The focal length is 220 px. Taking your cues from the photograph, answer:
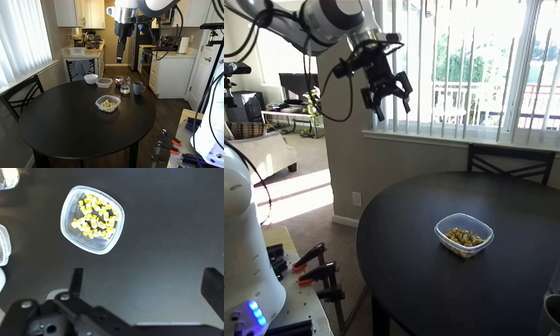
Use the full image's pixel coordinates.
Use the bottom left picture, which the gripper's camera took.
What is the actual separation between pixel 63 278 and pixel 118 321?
2.437 ft

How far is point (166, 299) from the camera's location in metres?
0.697

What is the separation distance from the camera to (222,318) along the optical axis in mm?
137

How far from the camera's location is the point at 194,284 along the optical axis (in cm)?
64.7

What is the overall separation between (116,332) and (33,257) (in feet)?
2.572

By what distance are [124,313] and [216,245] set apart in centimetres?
38.5

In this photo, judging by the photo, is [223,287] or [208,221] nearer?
[223,287]

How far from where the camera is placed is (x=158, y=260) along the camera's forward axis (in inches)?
25.57

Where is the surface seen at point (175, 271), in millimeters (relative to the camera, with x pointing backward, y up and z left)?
(-647, -58, -187)

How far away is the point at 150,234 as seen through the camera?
62.3 cm

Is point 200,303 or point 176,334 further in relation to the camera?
point 200,303

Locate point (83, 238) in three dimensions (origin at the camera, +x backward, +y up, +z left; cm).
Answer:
(-68.8, 4.3, 9.0)

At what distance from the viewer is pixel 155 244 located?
0.631 meters

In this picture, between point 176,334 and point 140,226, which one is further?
point 140,226

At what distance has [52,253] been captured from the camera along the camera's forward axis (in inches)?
30.27

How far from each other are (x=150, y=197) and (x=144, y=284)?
273 millimetres

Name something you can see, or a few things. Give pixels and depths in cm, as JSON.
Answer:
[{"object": "container", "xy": [70, 230], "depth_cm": 68.1}]

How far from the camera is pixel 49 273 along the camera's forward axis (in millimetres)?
818
